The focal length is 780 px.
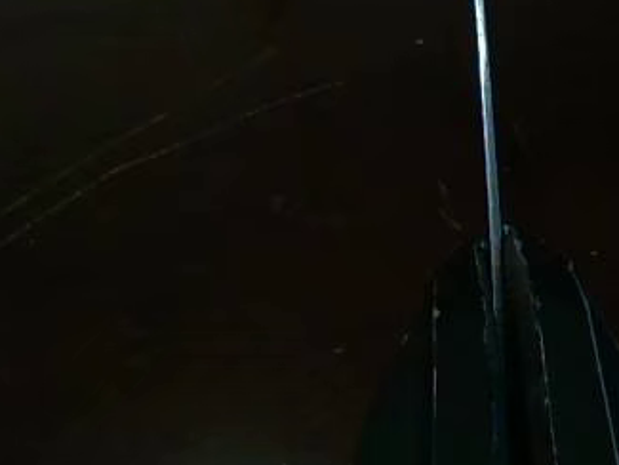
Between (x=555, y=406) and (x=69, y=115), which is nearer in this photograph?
(x=555, y=406)

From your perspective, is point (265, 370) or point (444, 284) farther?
point (265, 370)

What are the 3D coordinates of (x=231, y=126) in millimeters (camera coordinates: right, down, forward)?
(-21, -30, 218)

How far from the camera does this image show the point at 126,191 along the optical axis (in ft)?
0.667

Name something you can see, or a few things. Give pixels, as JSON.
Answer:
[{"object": "fork", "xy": [480, 8]}]

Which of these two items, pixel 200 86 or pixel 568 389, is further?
pixel 200 86

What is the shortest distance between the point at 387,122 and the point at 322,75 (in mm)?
29

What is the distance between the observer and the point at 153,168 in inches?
8.22

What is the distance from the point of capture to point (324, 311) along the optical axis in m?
0.175

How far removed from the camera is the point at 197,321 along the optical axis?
0.176 meters

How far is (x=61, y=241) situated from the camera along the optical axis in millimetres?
193

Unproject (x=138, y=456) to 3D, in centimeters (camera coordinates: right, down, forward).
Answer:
(-3.2, 4.2, 15.6)

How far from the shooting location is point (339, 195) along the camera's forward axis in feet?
0.652

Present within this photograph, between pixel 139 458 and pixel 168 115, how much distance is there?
101 millimetres

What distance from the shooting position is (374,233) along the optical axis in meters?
0.190

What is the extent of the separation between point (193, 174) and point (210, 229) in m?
0.020

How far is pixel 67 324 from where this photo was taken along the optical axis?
177 millimetres

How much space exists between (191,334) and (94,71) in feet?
0.334
